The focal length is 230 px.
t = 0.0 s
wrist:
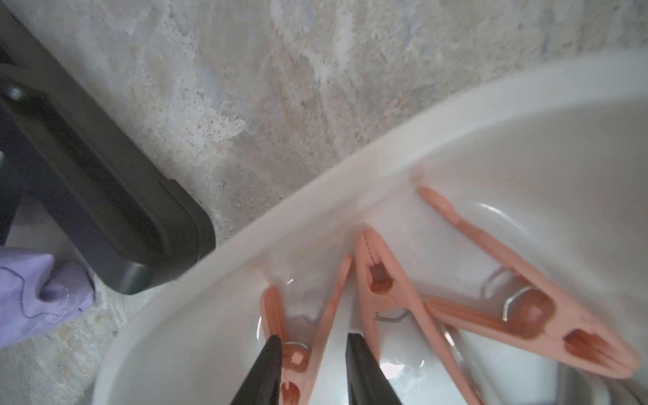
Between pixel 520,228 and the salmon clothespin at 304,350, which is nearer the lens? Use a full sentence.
Between pixel 520,228 and the salmon clothespin at 304,350, the nearer to the camera turns out to be pixel 520,228.
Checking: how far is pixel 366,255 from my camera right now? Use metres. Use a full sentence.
From where the picture was taken, pixel 366,255 is about 0.093 meters away.
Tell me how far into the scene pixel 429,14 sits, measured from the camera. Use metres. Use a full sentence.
The estimated depth of pixel 429,14 from the camera is 0.086 meters.
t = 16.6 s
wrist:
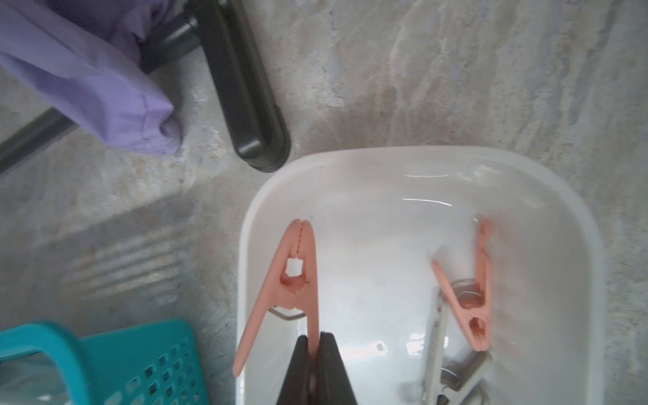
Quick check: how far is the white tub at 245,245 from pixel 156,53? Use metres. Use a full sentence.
The distance from the white tub at 245,245 to pixel 156,53 is 0.173 meters.
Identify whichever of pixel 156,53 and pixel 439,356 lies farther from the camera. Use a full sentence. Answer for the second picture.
Given pixel 156,53 and pixel 439,356, the farther one from the lens is pixel 156,53.
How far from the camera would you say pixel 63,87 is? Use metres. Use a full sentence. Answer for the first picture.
The distance from the camera to pixel 63,87 is 0.130 meters.
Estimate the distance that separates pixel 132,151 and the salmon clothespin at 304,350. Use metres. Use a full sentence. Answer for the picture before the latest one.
Between pixel 132,151 and the salmon clothespin at 304,350, the distance is 0.134 meters.
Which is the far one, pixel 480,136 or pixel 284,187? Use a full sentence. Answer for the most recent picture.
Depth comparison of pixel 480,136 and pixel 284,187: the farther is pixel 480,136.
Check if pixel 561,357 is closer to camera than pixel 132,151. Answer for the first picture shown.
Yes
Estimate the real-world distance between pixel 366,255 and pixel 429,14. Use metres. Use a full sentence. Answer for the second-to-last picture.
From pixel 366,255 to pixel 429,14 it is 0.090 meters.
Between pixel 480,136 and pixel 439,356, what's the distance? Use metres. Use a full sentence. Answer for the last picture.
Pixel 439,356 lies at a distance from pixel 480,136 of about 0.143 meters.
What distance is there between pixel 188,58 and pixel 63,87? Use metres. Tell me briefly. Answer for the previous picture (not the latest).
Straight-line distance, pixel 188,58 to pixel 63,87: 0.078 meters.
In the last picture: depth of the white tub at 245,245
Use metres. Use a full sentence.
Relative to the camera, the white tub at 245,245 sits at a depth of 0.130 meters.
